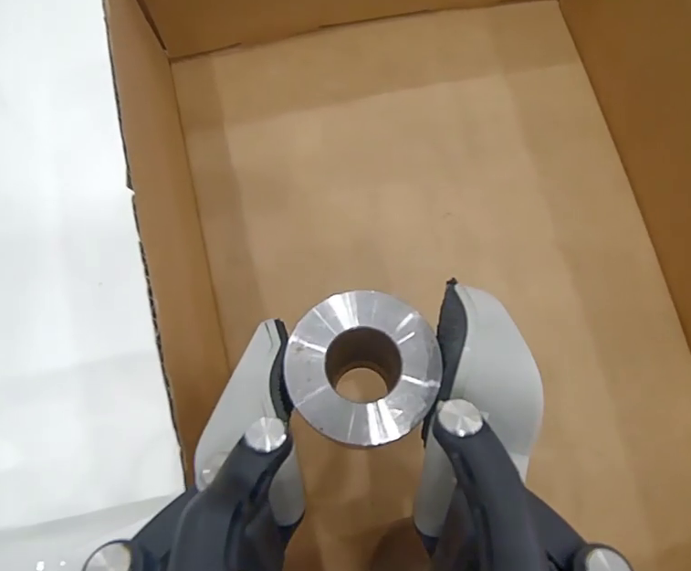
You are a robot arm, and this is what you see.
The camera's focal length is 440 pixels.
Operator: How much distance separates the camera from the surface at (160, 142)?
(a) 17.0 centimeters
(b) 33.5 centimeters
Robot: (a) 17.0 centimeters
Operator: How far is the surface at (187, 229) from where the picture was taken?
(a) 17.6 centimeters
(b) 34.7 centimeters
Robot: (a) 17.6 centimeters
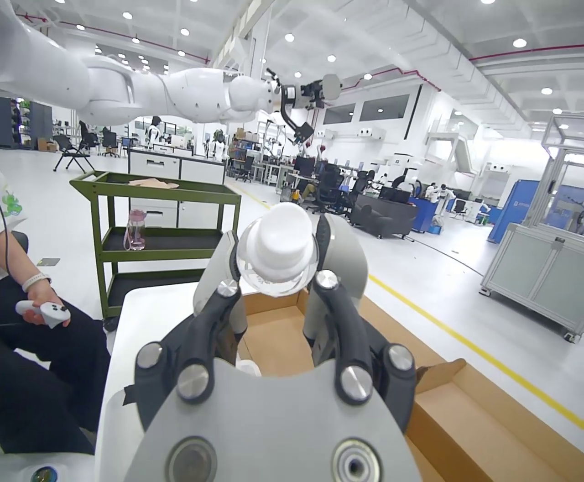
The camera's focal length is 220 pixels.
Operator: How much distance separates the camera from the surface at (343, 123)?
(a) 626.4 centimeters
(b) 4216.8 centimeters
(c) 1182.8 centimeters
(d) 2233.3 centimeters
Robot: (a) 626.4 centimeters
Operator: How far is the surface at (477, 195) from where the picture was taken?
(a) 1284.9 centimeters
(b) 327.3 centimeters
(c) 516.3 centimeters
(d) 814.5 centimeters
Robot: (c) 516.3 centimeters
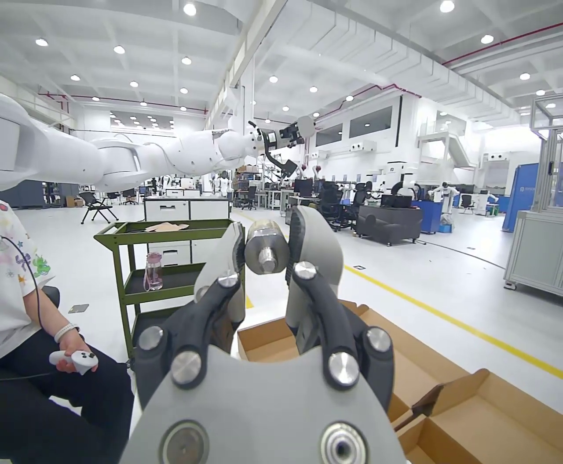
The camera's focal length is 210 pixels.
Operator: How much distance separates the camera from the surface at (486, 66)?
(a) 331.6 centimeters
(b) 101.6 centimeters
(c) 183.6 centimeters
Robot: (a) 331.6 centimeters
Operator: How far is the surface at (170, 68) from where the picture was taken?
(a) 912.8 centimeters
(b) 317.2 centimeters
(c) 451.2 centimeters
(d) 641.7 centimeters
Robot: (c) 451.2 centimeters
